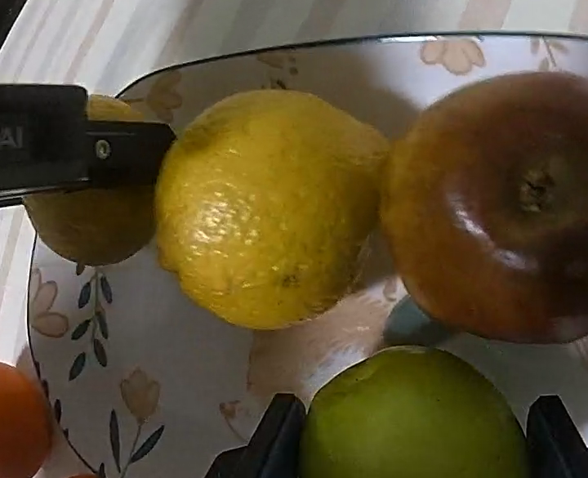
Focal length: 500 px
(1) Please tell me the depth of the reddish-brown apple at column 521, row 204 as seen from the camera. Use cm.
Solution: Roughly 8.5 cm.
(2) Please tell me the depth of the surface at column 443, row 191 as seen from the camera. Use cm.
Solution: Roughly 9.2 cm.
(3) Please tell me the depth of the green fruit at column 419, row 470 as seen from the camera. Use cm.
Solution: Roughly 8.3 cm.
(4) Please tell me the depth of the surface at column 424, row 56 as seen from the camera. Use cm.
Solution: Roughly 14.1 cm.
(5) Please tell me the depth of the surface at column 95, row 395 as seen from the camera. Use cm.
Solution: Roughly 19.5 cm.
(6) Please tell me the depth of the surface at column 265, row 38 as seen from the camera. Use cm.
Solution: Roughly 20.5 cm.
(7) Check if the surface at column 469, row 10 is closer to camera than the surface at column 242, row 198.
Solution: Nope.
